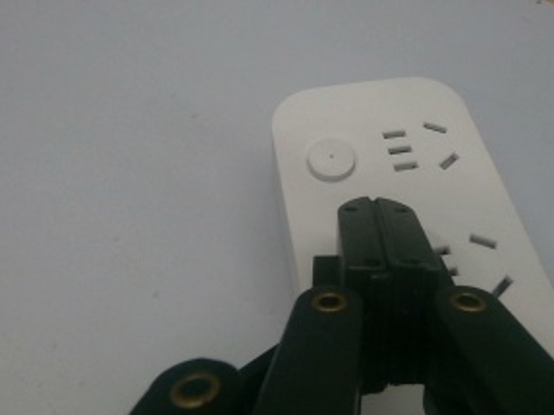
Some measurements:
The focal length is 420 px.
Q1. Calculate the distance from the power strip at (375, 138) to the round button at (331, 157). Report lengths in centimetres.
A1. 1.7

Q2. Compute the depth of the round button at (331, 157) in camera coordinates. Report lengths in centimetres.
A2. 12.7

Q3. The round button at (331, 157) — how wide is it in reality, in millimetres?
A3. 14

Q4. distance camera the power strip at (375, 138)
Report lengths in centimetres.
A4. 13.3

